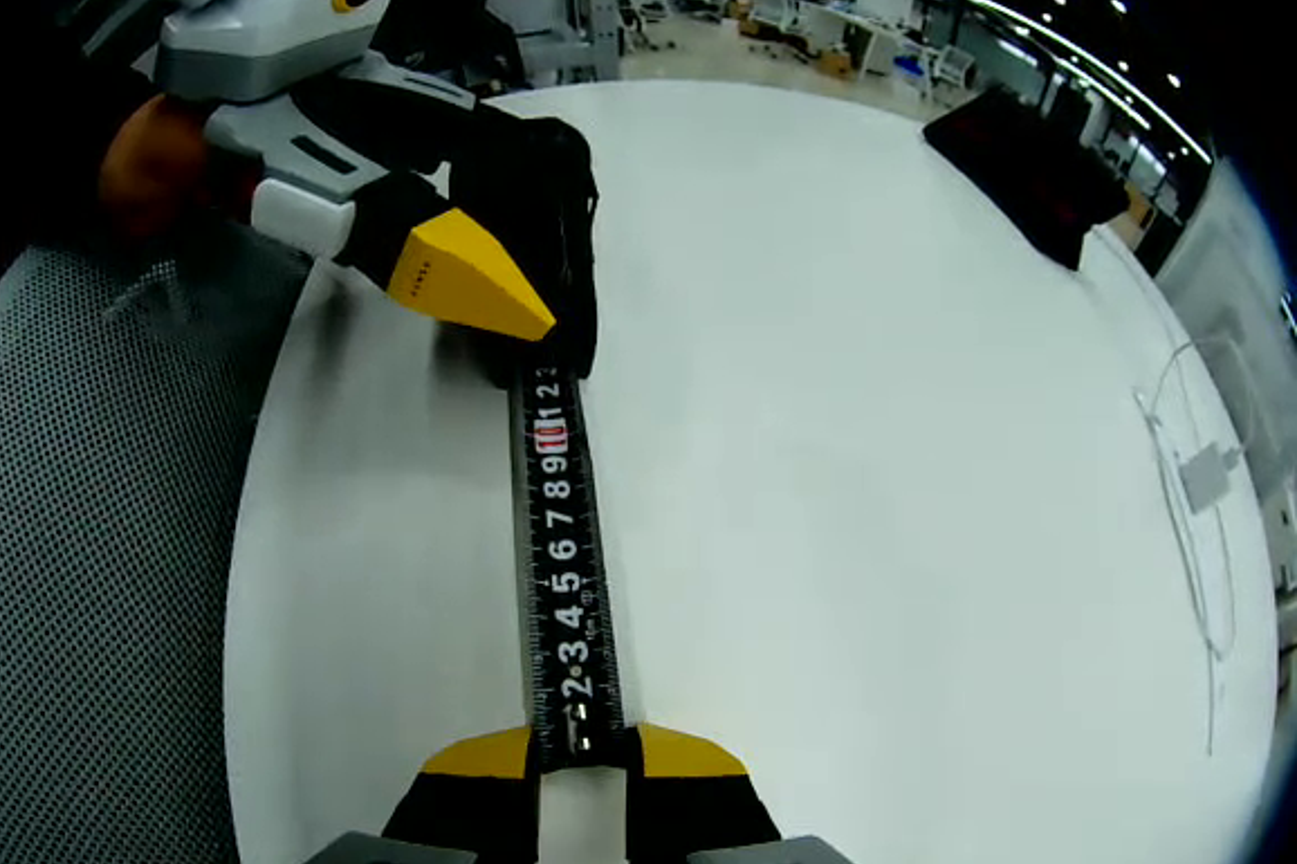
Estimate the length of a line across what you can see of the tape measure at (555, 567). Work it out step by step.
Real size ≈ 2.4 cm
Edge pixels: (518, 571), (603, 562)
Apparent size = sqrt((603 - 518)^2 + (571 - 562)^2) = 85 px
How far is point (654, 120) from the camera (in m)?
0.28
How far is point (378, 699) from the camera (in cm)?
13.2
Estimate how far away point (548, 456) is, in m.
0.14
